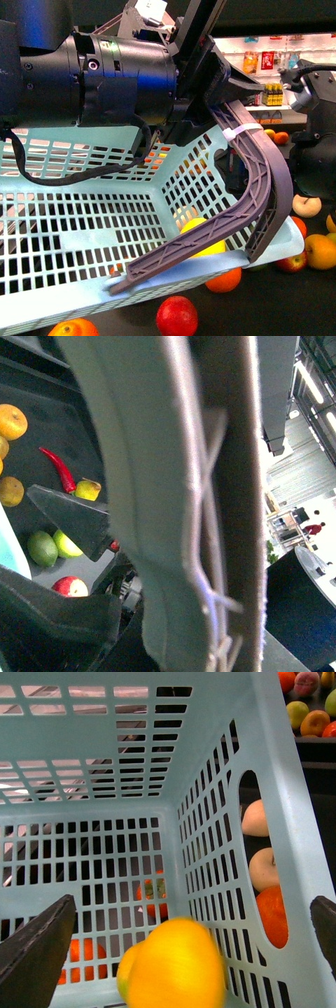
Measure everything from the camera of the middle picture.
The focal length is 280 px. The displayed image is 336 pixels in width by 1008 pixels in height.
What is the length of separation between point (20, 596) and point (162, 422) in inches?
3.26

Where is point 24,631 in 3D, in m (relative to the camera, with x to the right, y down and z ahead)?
(-0.050, 0.044, 0.094)

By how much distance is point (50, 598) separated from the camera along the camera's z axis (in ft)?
0.319

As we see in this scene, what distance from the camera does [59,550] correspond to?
22.52 inches

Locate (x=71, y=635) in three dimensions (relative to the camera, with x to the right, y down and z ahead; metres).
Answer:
(-0.031, 0.043, 0.089)

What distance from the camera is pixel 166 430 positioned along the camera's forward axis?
0.044m

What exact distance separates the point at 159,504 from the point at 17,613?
0.078 meters

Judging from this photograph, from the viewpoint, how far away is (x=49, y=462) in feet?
2.321

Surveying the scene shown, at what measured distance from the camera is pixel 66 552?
574 mm

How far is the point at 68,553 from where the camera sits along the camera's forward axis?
1.895 feet

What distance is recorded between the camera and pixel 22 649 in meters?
0.096

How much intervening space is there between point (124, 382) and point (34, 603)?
0.081 m

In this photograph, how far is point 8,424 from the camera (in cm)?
59.2

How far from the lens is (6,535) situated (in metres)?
0.211

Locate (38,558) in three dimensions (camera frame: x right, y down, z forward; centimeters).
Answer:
(-25.2, 10.7, 53.0)

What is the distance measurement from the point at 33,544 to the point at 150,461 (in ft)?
1.815
